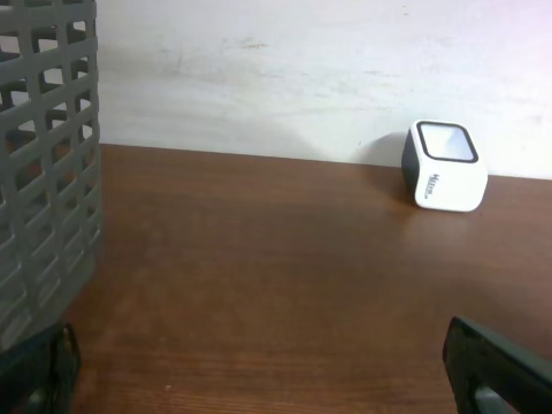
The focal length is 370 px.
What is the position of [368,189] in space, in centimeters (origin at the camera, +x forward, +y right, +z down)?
(56.0, 13.7, -2.6)

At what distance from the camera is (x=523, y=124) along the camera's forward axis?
23.78 inches

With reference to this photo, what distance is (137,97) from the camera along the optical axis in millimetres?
595

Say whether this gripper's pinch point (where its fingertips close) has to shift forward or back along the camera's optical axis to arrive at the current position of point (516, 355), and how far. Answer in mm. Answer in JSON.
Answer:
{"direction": "back", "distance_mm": 21}

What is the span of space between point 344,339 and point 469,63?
1.539ft

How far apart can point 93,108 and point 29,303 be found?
0.487 feet

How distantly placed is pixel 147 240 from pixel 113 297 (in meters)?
0.088

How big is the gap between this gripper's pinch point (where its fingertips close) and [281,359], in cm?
21.5

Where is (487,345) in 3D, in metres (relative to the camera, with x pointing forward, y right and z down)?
(0.081, 0.045, 0.030)

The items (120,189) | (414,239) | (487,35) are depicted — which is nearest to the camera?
(414,239)

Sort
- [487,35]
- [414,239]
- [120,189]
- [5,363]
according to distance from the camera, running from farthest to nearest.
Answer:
[487,35]
[120,189]
[414,239]
[5,363]

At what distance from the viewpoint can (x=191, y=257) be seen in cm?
39.0

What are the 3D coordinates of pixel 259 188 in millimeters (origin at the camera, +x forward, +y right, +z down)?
(532, -24, -27)

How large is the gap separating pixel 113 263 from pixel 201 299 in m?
0.104

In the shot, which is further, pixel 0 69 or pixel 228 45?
pixel 228 45

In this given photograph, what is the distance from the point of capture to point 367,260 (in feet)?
1.345

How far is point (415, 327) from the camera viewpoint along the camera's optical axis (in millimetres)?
333

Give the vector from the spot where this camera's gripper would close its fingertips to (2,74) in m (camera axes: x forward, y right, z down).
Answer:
(0.087, -0.134, -0.101)

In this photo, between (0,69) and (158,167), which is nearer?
(0,69)

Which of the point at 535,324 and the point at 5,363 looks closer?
the point at 5,363

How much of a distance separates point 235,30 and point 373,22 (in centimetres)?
19.9

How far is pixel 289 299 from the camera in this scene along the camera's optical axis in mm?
349

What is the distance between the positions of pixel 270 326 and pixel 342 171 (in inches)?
13.56

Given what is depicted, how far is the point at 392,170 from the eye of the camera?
0.622 metres

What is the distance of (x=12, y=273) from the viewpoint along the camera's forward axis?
0.215m

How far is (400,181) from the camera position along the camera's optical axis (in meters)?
0.593

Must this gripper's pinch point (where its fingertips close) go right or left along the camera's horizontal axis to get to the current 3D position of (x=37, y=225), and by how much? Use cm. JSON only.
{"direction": "left", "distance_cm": 14.8}
